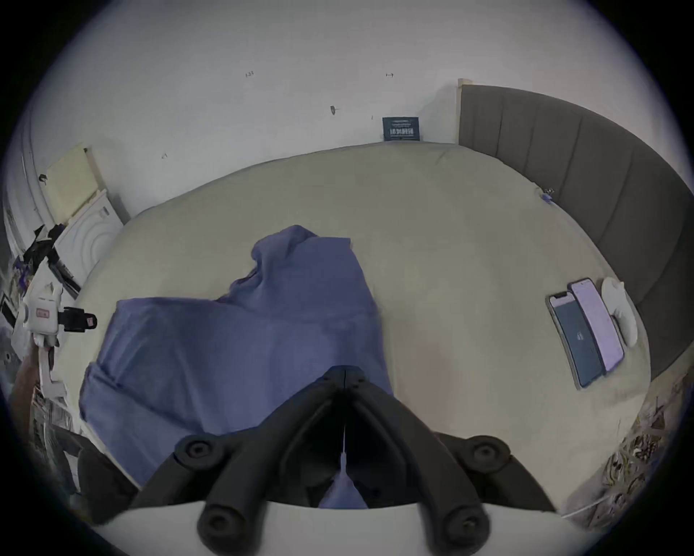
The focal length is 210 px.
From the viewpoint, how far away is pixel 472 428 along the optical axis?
0.139 m

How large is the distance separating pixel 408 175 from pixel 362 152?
300mm

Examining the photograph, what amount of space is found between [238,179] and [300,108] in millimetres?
425

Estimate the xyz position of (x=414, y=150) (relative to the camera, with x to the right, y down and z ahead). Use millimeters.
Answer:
(251, -476, 642)

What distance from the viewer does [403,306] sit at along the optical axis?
9.44 inches

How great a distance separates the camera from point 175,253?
1.340ft

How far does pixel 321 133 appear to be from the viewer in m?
0.794

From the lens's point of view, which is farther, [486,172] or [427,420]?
[486,172]

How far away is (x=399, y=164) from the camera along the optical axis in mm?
541

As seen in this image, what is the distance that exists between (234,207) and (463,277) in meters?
0.584

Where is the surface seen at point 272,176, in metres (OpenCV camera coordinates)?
(-0.267, -0.367, 0.652)

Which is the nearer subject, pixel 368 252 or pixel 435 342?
pixel 435 342

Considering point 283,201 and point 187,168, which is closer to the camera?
point 283,201

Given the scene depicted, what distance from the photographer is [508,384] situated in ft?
0.512

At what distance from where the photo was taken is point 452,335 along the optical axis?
0.206 meters

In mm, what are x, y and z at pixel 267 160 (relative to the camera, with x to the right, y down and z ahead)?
(-389, -579, 857)

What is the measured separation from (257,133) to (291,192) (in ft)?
1.928

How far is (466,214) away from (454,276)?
165 mm

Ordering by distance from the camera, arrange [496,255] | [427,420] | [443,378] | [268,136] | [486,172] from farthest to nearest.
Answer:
[268,136]
[486,172]
[496,255]
[443,378]
[427,420]

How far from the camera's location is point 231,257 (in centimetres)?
35.0

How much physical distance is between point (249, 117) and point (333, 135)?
0.415 meters

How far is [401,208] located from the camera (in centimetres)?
37.8

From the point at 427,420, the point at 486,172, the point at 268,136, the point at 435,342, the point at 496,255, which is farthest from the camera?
the point at 268,136
